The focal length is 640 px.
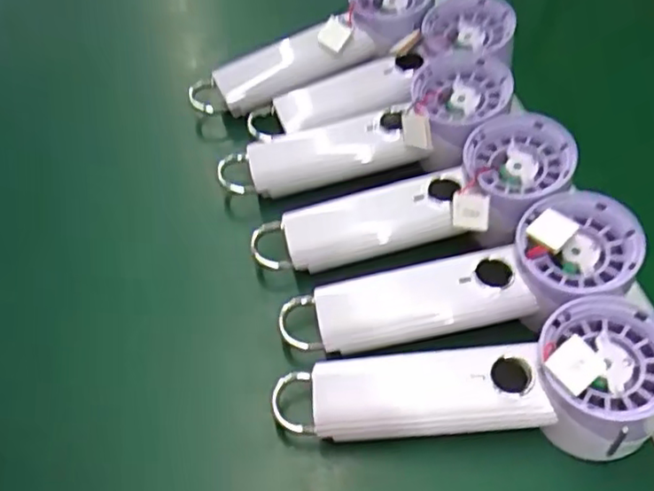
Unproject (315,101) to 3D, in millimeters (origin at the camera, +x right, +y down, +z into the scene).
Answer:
(-8, -102, 454)

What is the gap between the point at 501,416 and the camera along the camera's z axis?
315 mm

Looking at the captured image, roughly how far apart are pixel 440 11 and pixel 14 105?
1.401 m

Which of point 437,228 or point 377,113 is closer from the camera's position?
point 437,228

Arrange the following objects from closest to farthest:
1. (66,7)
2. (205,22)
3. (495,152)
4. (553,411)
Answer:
(553,411), (495,152), (205,22), (66,7)

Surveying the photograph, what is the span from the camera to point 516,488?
1.030 feet

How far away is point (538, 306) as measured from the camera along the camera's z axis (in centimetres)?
34.6

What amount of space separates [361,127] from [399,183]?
2.30 inches

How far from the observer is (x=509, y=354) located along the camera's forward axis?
0.326m

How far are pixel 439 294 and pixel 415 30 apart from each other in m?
0.199

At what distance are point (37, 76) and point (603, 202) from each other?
1.436m

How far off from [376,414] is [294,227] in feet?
0.442

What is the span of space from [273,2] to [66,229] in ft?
3.061

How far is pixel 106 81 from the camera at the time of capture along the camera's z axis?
124.9 centimetres

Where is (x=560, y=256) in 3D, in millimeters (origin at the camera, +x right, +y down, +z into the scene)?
(123, 6, 339)

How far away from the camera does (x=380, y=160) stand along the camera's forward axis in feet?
1.371

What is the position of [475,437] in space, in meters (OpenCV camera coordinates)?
(0.076, 0.098, 0.328)

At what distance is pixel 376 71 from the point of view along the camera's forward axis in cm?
45.5

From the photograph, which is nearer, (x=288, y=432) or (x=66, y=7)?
(x=288, y=432)

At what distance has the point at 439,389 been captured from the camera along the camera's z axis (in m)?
0.321

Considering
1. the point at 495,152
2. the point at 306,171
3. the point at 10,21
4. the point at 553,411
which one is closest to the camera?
the point at 553,411

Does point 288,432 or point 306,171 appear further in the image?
point 306,171

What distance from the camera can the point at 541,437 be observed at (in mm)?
324
